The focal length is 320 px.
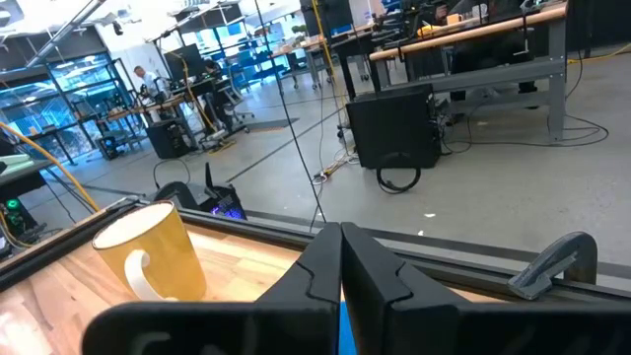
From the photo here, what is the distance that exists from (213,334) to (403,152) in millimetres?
2470

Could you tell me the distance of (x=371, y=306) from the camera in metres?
0.070

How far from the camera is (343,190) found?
96.64 inches

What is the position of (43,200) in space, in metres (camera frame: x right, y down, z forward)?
(-3.745, 0.299, 4.390)

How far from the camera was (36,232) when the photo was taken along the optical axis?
3.236 m

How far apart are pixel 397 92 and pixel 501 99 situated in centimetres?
99.2

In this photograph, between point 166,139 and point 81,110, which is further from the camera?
point 81,110

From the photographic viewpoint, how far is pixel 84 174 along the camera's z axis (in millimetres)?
5112

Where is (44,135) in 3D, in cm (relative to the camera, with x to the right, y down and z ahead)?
(-410.9, -67.0, 483.4)

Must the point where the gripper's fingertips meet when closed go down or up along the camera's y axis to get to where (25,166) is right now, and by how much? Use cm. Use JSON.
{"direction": "up", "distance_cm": 5.6}

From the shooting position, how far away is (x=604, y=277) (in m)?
1.242

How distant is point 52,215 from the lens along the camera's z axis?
368.1 centimetres

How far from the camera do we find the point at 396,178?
7.862ft

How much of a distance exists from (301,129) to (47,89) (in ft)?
13.227

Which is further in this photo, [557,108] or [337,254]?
[557,108]

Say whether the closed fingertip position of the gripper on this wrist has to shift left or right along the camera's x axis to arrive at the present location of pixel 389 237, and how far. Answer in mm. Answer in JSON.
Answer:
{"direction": "right", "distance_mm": 428}

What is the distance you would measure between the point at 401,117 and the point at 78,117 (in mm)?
5109

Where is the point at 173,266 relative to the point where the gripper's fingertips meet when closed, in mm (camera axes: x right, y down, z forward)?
(-172, 83, 258)

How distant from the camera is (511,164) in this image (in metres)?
2.157

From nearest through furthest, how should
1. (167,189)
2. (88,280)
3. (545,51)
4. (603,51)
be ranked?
1. (88,280)
2. (167,189)
3. (545,51)
4. (603,51)

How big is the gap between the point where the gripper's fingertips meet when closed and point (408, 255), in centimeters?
27.7

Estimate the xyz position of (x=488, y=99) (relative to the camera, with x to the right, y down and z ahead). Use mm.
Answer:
(1524, -694, 2738)

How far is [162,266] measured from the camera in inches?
14.07

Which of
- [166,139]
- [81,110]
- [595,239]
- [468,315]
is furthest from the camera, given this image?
[81,110]

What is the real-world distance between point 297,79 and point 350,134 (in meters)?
2.498

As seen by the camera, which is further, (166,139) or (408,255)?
(166,139)

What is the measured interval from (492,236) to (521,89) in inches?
74.04
